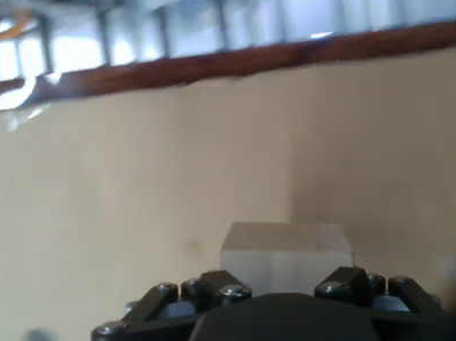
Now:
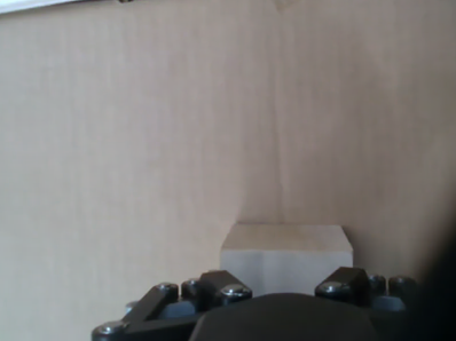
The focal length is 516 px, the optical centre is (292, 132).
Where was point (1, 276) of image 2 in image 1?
out of view
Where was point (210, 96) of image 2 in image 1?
out of view
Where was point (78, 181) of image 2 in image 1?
out of view
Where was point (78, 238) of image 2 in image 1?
out of view
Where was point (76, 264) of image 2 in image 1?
out of view
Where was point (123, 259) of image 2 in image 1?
out of view
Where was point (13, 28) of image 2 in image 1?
out of view
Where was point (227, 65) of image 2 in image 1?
out of view
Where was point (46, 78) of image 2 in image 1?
out of view
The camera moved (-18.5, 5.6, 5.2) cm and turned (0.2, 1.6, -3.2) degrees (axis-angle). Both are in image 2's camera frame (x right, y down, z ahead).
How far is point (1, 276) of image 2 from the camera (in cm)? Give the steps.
Match in image 1: out of view, so can't triangulate
Estimated depth ~ 28.9 cm
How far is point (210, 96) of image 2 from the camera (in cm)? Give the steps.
Match in image 1: out of view, so can't triangulate
Estimated depth ~ 28.4 cm
